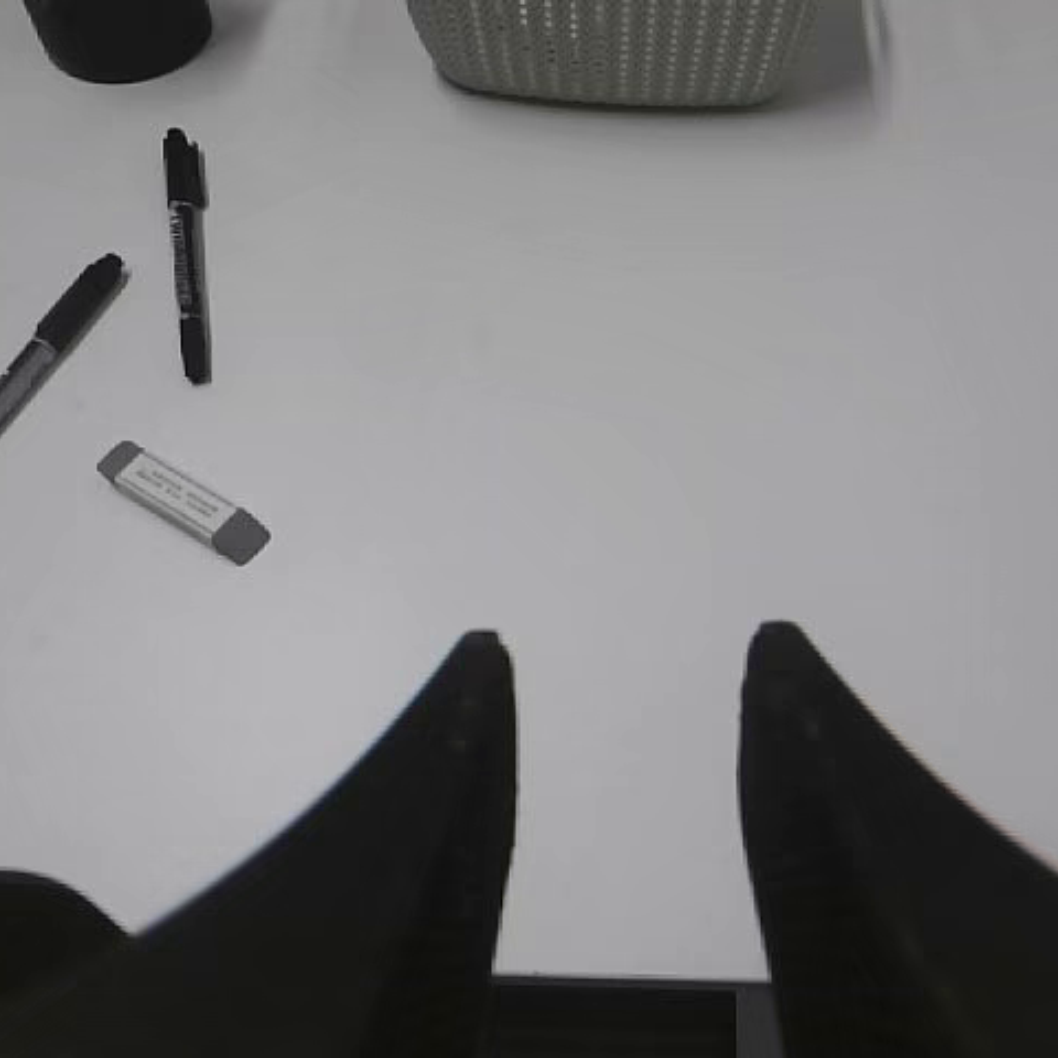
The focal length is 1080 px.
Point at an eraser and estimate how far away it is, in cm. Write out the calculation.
Position in the image: (186, 499)
Opposite edges: (108, 454), (259, 550)
Size in the image = sqrt((259 - 108)^2 + (550 - 454)^2) = 179 px
Real size: about 6.2 cm
Depth = focal length * real size / size in the image = 1080 * 6.2 / 179 = 37.4 cm
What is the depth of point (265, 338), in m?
0.41
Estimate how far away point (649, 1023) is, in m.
0.29
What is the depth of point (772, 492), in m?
0.38
